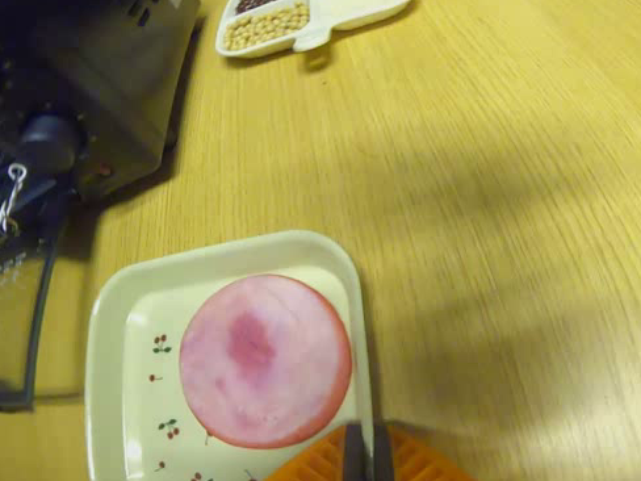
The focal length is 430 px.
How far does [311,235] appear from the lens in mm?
176

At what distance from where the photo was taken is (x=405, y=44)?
0.237 m

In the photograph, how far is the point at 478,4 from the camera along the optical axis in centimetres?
23.4

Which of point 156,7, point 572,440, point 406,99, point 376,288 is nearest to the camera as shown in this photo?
point 572,440

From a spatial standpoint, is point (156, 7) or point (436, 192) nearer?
point (436, 192)

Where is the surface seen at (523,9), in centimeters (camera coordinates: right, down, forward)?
(12.5, -17.5, 21.8)

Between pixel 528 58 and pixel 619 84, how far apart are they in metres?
0.053

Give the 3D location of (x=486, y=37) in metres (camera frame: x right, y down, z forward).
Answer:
(0.094, -0.141, 0.216)

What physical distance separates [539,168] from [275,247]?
121 millimetres

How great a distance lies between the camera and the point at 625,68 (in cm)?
17.1

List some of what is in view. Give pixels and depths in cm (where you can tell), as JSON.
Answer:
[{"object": "black toaster oven", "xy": [63, 49], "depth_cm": 16.8}, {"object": "small chain", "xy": [8, 201]}, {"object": "cream tray", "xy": [128, 433], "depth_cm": 18.8}]

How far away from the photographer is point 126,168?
242mm

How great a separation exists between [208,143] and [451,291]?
0.183 meters

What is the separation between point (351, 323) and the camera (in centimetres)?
15.9

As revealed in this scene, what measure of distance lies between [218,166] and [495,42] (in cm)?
18.3

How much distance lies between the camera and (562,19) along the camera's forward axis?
20.3 cm

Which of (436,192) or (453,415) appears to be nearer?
(453,415)

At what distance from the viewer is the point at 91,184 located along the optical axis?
0.247 metres
